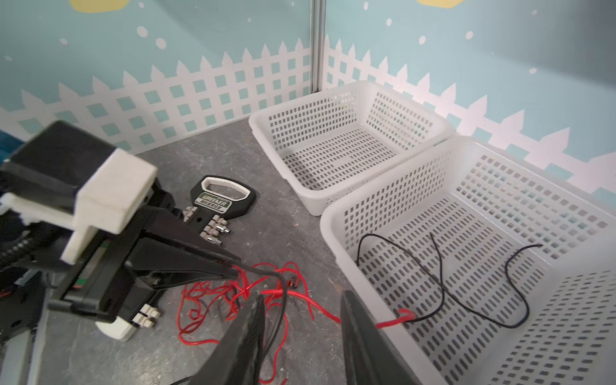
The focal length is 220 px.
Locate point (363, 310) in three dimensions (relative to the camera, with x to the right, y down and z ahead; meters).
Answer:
(0.023, 0.045, 0.081)

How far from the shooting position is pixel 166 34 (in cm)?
51.0

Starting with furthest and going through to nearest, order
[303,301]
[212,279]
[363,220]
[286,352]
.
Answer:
[363,220] → [303,301] → [286,352] → [212,279]

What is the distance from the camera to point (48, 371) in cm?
26.4

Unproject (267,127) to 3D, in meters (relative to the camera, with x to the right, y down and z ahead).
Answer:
(-0.079, -0.118, 0.480)

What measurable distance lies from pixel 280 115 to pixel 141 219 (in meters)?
0.367

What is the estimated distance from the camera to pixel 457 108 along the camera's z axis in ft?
1.446

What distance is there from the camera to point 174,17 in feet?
1.641

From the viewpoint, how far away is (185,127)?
0.652m

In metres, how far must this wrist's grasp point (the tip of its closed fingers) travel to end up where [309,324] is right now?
0.238

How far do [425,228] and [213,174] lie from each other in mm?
446

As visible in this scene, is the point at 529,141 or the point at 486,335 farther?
the point at 529,141

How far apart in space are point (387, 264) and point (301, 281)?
13.8 cm

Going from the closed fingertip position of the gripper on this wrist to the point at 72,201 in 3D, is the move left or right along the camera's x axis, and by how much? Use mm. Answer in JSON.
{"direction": "left", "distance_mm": 102}

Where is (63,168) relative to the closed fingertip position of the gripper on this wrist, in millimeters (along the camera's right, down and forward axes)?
(-104, -56, 0)

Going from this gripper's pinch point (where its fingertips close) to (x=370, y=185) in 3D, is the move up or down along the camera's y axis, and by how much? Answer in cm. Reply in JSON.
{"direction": "up", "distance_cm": 4.8}

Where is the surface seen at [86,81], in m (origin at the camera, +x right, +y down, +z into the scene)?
(-0.483, -0.214, 0.482)

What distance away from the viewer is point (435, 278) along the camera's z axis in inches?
12.73

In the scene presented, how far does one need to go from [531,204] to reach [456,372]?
0.266m

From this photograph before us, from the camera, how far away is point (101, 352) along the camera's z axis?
277 millimetres

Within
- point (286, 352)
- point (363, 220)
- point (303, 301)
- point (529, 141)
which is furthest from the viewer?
point (529, 141)

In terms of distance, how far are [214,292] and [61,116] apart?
21.31 inches

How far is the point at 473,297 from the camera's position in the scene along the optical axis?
307 mm

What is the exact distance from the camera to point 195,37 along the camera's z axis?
21.32 inches

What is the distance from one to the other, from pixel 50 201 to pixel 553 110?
56.1 centimetres

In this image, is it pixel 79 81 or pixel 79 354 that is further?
pixel 79 81

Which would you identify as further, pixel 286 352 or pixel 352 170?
pixel 352 170
